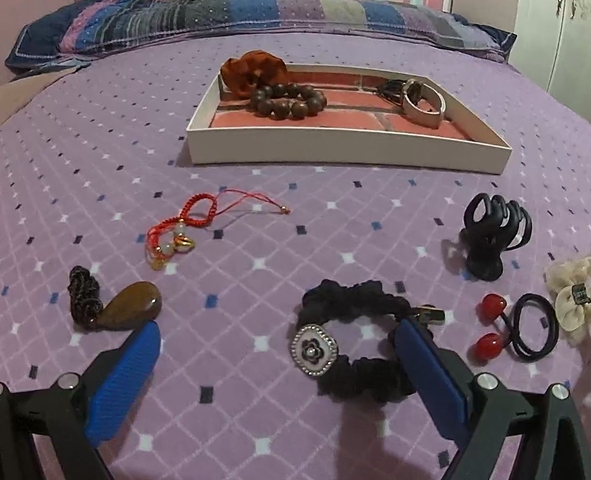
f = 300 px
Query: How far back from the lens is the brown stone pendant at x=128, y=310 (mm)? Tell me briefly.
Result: Approximately 139 mm.
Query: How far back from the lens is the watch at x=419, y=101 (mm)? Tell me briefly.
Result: Approximately 400 mm.
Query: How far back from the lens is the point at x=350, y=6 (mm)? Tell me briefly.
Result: Approximately 865 mm.
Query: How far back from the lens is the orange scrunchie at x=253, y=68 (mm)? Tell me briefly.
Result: Approximately 344 mm.
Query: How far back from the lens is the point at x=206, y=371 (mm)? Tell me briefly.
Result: Approximately 130 mm.
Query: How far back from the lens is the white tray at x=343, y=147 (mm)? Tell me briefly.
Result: Approximately 252 mm.
